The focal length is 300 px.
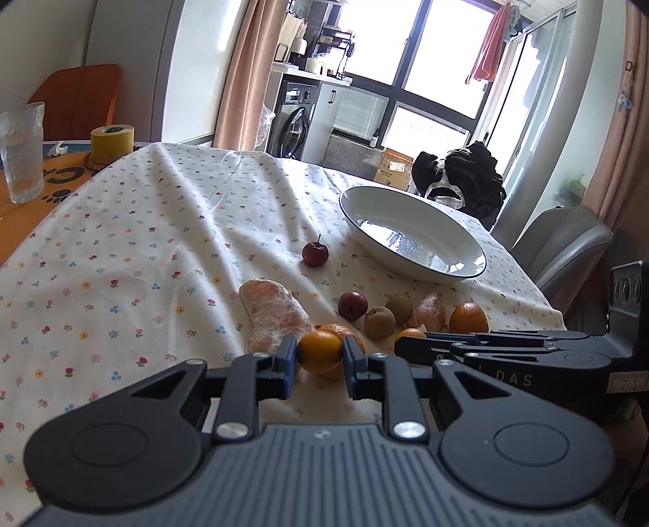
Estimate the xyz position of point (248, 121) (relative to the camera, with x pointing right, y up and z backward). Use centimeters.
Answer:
(-31.7, 65.9, -118.7)

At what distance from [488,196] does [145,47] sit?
1.44 m

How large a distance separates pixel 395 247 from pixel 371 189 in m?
0.10

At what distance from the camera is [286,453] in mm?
52

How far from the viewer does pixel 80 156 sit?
14.85 inches

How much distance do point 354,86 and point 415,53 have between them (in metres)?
0.69

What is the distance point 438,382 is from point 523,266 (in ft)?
4.40

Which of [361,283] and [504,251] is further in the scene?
[504,251]

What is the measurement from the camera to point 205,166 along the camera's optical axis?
17.11 inches

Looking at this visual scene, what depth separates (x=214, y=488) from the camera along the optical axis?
0.135 ft

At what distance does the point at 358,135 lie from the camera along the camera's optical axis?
8.935 feet

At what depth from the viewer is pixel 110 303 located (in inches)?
7.52

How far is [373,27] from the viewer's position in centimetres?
212.7

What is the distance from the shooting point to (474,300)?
1.098 feet

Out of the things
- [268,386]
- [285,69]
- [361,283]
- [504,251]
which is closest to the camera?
[268,386]

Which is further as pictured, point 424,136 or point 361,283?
point 424,136

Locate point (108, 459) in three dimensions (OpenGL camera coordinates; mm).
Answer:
(-43, -39, -41)

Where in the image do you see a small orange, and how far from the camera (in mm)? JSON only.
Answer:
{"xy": [319, 351], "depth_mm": 137}
